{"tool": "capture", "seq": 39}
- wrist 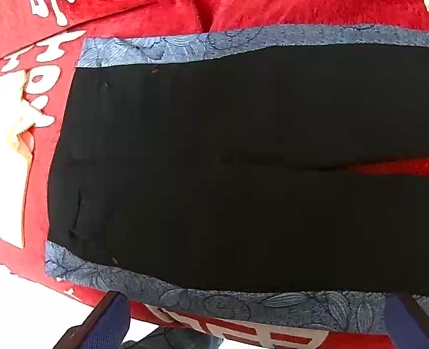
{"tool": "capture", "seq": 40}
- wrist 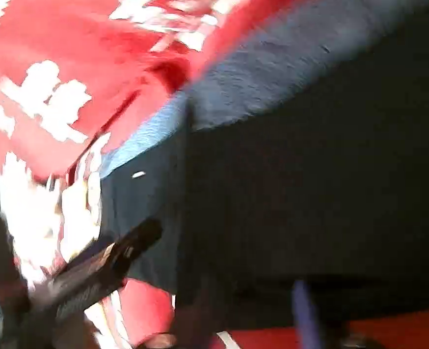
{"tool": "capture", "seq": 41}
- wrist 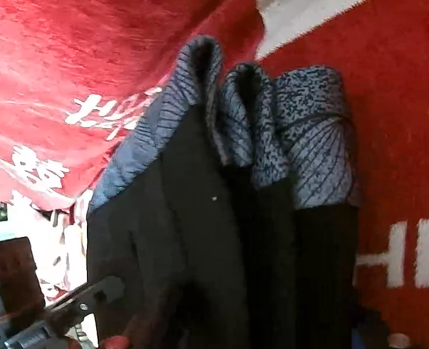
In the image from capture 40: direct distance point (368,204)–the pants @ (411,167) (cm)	2.8
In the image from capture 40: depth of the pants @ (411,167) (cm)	11.4
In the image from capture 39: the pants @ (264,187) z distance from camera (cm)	31.6
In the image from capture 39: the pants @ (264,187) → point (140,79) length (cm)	24.0
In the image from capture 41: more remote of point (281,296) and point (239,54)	point (239,54)
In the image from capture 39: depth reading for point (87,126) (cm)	41.3
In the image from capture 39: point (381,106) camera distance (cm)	29.1
